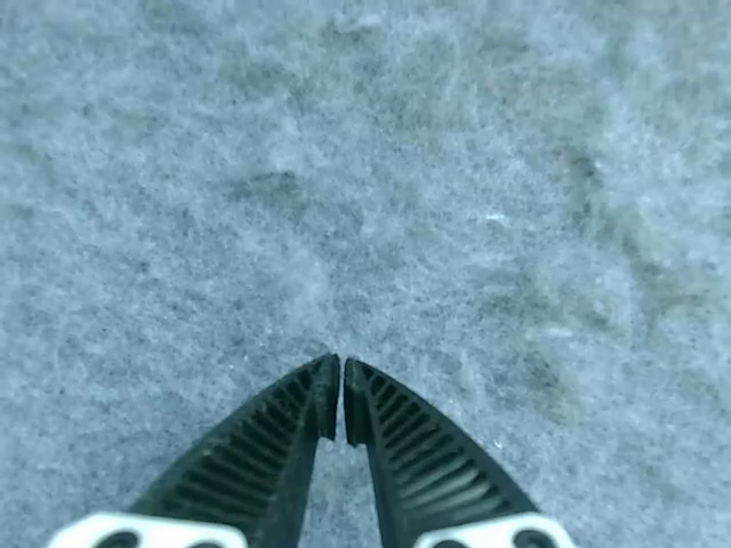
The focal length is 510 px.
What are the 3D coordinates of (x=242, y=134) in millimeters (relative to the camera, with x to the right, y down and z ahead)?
(-38, -39, 143)

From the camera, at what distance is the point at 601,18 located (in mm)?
143

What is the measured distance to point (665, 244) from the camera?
0.437 ft

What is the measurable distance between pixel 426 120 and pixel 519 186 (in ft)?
0.10

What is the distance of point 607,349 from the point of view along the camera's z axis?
0.13 meters

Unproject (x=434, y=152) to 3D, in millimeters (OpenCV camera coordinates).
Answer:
(15, -33, 140)

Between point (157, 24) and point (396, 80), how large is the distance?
0.234 ft

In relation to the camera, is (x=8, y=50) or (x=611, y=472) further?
(x=8, y=50)

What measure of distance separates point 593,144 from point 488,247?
0.04 m

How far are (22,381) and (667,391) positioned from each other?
0.543 ft

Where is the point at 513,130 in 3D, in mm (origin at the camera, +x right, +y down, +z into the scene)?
(36, -39, 139)

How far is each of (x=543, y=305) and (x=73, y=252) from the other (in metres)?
0.13

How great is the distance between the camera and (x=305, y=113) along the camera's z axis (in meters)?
0.14

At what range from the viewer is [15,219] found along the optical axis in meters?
0.14

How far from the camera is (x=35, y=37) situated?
14.9cm

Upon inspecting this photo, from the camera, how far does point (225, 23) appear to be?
148 millimetres

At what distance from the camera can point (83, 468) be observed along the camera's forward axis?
131mm

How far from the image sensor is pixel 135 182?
14.2 cm

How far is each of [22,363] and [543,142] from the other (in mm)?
150
